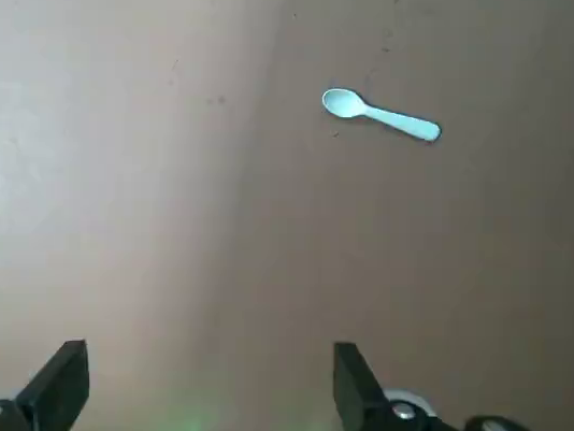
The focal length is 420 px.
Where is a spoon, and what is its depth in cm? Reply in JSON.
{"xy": [381, 116], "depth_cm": 52.4}
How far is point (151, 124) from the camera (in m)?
0.538
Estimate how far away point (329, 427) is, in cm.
63.4
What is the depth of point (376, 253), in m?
0.568
